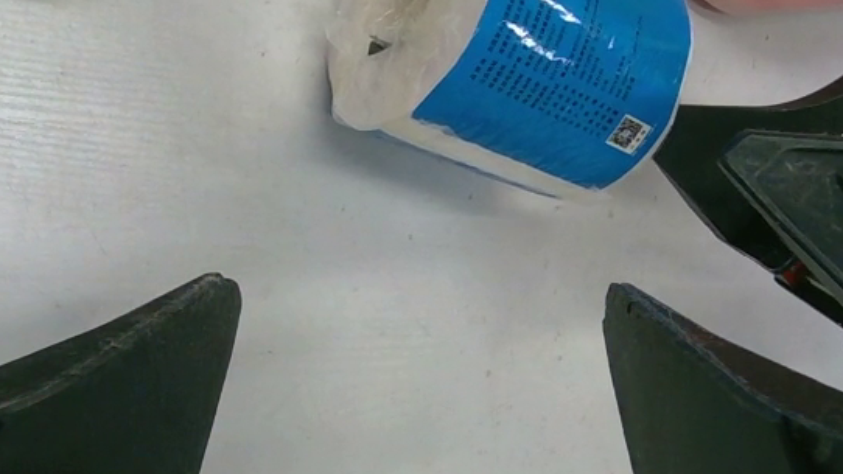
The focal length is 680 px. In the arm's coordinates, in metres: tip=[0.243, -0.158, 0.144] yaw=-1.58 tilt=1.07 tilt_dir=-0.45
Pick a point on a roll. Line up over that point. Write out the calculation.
Roll: pixel (510, 30)
Spot straight below the gripper: (213, 268)
Offset right in the picture ≈ 0.054 m
Offset up in the picture ≈ 0.077 m
Picture right, in the arm's axes = (cos(yaw), sin(yaw)) = (cos(-1.58), sin(-1.58)) = (-0.009, -1.000)
Picture up, in the arm's axes = (-sin(yaw), cos(yaw)) = (1.000, -0.009)
Move = offset right × picture right + offset up × picture up = 0.054 × (-0.009, -1.000) + 0.077 × (1.000, -0.009) = (0.077, -0.055) m
Goal = tip + move = (0.243, -0.158) + (0.077, -0.055) = (0.320, -0.213) m
Distance to move = √(0.077² + (-0.055)²) = 0.095 m
Lined up before the move (within 0.02 m)? 0.095 ≥ 0.02, so no
